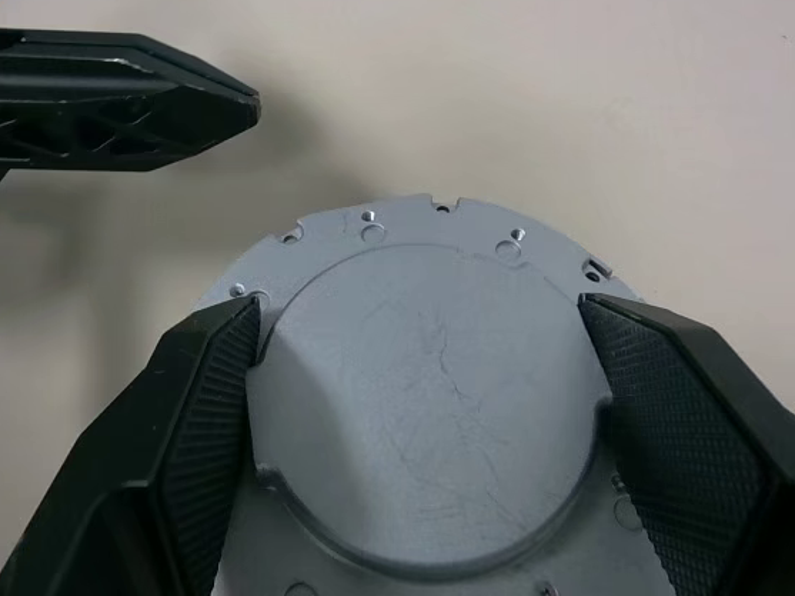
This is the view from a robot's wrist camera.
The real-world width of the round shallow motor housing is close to 0.053 m.
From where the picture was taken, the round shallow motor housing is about 0.089 m away.
